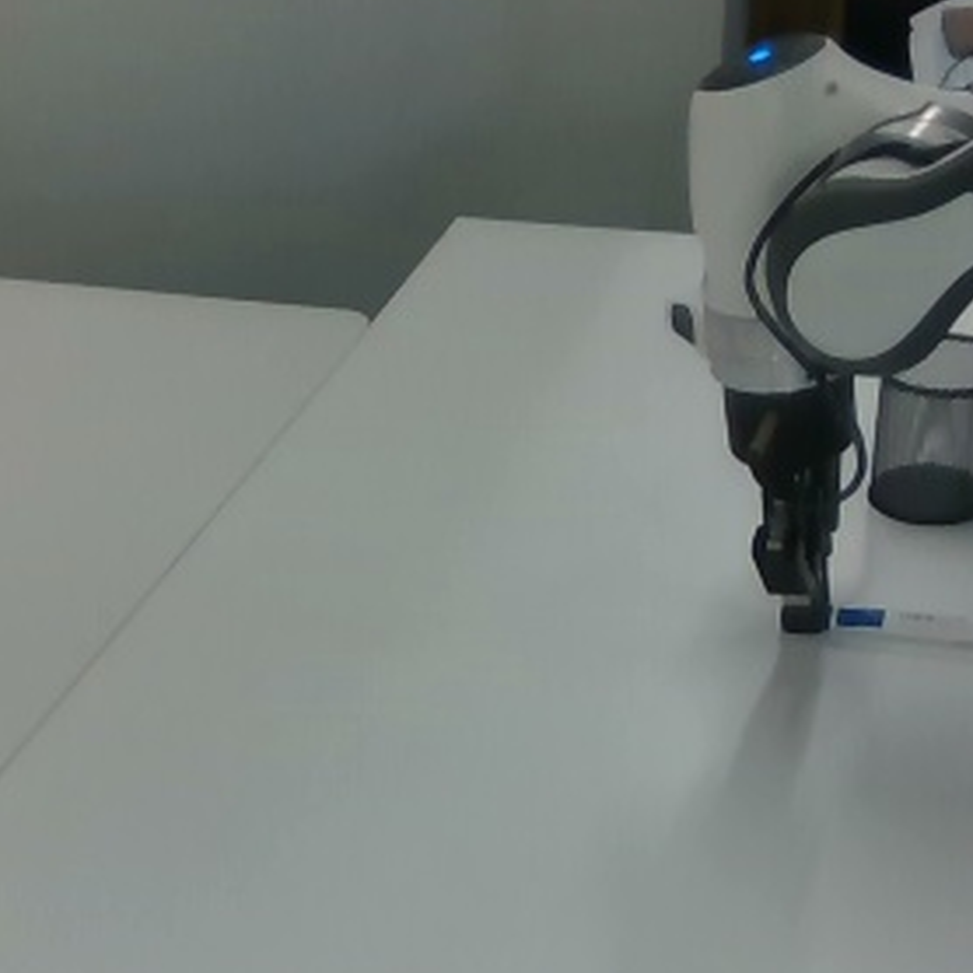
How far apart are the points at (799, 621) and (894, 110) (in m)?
0.33
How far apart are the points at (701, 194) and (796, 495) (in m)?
0.19
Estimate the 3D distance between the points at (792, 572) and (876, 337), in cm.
22.9
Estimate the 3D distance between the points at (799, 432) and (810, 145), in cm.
17.0
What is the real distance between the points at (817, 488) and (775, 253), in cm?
22.0
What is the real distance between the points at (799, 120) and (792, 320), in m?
0.12
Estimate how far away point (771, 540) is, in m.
1.25
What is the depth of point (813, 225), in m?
1.05
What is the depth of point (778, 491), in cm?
125.6
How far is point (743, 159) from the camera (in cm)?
113.0
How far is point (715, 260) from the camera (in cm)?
118.5
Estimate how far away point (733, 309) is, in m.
1.19
